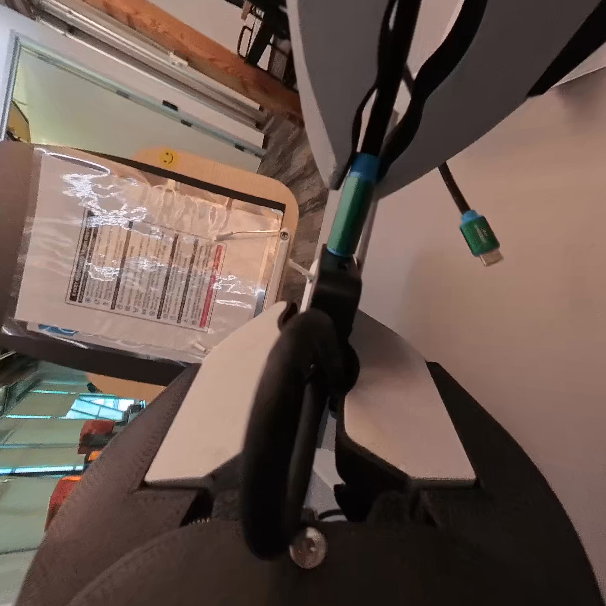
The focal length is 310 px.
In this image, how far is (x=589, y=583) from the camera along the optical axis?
4.3cm

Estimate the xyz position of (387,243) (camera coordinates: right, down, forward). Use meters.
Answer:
(0.125, -0.084, 0.461)

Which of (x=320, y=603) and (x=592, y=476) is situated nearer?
(x=320, y=603)

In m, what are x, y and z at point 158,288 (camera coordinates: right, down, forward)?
(-0.193, -0.016, 0.438)

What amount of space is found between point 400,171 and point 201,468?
0.341 feet

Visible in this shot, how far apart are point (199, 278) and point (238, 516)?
41.7 centimetres

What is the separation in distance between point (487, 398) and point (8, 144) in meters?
0.702

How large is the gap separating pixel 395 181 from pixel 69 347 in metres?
0.473

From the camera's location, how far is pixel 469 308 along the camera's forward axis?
1.040ft

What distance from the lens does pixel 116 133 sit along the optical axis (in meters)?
3.857

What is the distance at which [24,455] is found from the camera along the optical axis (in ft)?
15.188

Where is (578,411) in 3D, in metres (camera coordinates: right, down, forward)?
(0.205, 0.082, 0.215)

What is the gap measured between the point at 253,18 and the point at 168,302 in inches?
102.84

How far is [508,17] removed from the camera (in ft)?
0.242

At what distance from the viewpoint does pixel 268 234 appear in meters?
0.451

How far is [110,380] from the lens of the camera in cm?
43.3

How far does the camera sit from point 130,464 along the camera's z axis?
0.065 meters

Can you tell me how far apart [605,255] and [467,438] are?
0.258m

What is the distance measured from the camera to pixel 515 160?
0.314 meters
